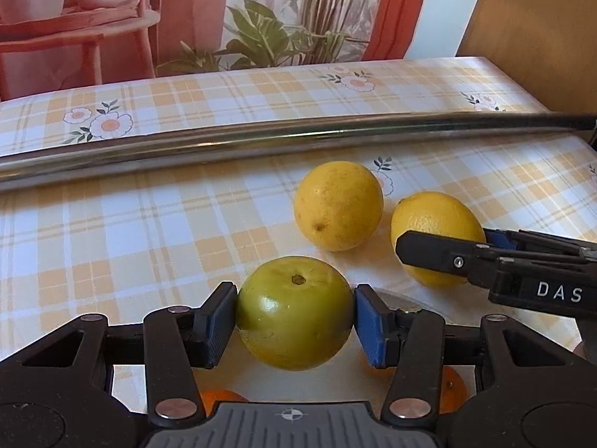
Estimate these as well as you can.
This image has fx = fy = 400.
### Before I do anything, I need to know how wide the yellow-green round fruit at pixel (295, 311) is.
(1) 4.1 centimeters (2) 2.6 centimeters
1

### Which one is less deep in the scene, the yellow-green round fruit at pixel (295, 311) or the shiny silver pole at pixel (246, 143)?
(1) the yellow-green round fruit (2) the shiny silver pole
1

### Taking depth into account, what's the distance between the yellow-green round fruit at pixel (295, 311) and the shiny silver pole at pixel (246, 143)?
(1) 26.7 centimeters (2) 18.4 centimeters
2

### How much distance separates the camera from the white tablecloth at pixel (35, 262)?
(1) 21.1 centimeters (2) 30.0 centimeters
1

